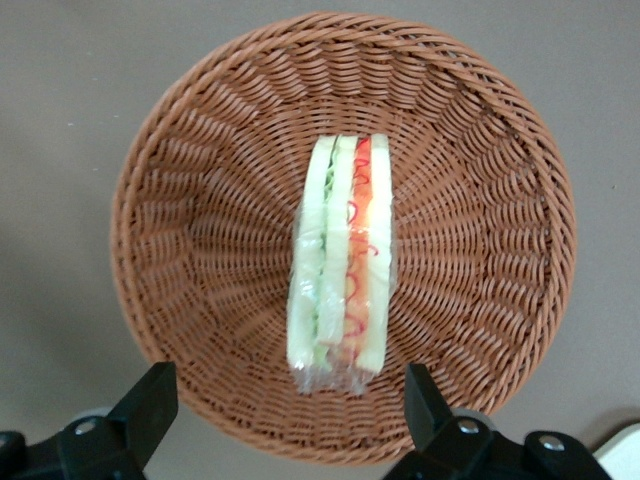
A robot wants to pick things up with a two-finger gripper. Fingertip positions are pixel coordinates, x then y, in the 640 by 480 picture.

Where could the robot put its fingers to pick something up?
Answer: [[274, 285], [406, 280]]

